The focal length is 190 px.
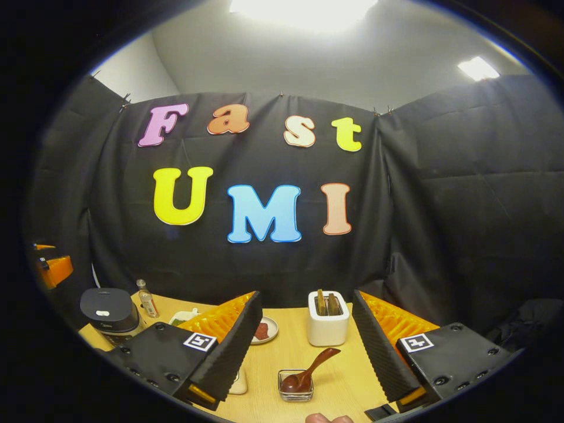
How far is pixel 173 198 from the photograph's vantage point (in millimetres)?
838

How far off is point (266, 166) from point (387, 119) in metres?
0.921

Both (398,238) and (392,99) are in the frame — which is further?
(392,99)

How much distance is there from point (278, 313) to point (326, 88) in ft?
5.702

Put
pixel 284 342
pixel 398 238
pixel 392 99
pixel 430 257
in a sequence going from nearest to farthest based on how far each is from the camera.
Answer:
pixel 284 342, pixel 430 257, pixel 398 238, pixel 392 99

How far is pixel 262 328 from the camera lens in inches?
22.92

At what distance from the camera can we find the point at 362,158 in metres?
1.057

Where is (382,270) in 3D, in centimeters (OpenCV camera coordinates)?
(57.3, 39.2, 93.5)

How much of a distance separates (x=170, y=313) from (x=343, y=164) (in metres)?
1.265

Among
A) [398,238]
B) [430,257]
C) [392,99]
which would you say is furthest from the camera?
[392,99]

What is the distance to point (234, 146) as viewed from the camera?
3.033 feet

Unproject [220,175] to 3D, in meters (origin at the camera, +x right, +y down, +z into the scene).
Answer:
(-0.314, -0.203, 0.898)

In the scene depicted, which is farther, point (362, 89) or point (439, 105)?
point (362, 89)

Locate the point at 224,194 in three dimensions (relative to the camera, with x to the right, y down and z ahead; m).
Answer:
(-0.282, -0.095, 0.896)

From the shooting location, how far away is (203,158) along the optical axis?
2.915ft

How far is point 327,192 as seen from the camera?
987 millimetres

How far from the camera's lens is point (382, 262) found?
938 mm

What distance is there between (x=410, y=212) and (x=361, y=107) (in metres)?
1.023

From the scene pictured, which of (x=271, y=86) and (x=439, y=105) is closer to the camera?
(x=439, y=105)

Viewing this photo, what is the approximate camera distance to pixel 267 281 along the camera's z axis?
2.940 ft

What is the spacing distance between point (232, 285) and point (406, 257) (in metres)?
0.925

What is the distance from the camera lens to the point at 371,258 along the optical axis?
94.7 cm

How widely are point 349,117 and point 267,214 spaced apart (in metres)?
0.934
